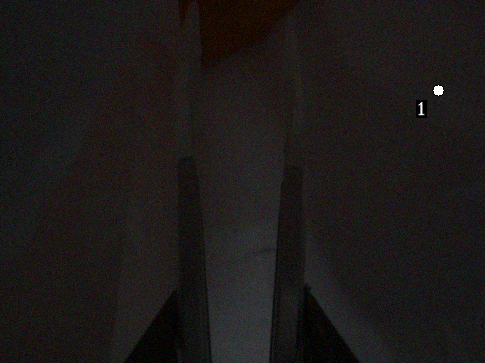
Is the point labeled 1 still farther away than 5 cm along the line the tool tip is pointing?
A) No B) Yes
B
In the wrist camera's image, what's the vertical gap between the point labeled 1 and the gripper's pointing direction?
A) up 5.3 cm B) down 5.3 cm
A
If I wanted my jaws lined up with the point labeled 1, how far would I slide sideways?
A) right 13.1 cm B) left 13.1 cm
A
